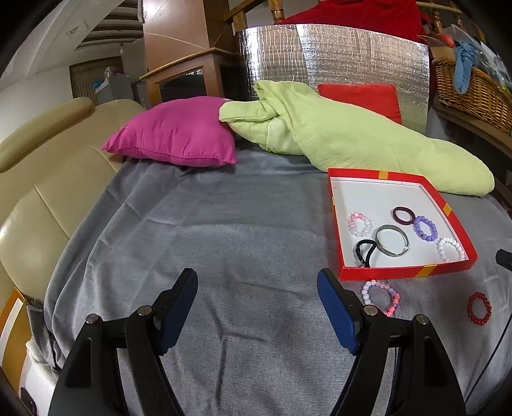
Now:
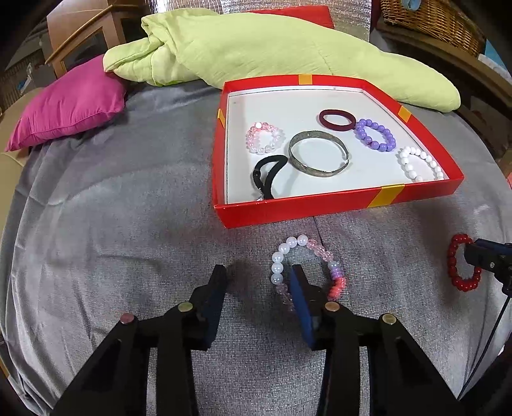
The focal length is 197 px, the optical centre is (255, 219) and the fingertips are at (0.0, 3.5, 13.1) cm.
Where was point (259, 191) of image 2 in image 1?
[361, 261]
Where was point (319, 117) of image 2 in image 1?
[393, 212]
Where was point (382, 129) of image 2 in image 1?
[430, 224]
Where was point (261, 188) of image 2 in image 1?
[362, 261]
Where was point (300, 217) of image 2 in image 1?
[380, 279]
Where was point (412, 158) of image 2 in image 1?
[446, 245]
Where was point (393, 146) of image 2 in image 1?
[435, 237]
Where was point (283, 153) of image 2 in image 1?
[372, 238]
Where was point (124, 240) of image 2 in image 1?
[265, 276]
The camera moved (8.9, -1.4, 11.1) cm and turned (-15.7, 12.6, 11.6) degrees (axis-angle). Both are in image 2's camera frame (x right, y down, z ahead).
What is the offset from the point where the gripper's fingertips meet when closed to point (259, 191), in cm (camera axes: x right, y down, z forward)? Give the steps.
In image 1: (361, 261)
Lens distortion: too large to triangulate
Estimated depth ≈ 15.7 cm
Right of the camera = (x − centre x) × depth ÷ focal length = (259 − 255) × 15.7 ÷ 197 = 0.3 cm
Down from the camera = (y − centre y) × depth ÷ focal length = (191 − 219) × 15.7 ÷ 197 = -2.2 cm
From the fingertips = (right, down, depth) − fingertips = (0.3, -2.2, 15.7) − (0.0, 3.5, 13.1) = (0.3, -5.7, 2.6) cm
Between the fingers? no
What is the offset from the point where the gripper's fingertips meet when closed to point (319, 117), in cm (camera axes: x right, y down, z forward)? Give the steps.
In image 1: (393, 212)
Lens distortion: too large to triangulate
Estimated depth ≈ 21.3 cm
Right of the camera ≈ 8.0 cm
Down from the camera ≈ -12.8 cm
From the fingertips = (right, down, depth) − fingertips = (8.0, -12.8, 21.3) − (0.0, 3.5, 13.1) = (8.0, -16.3, 8.2) cm
Between the fingers? no
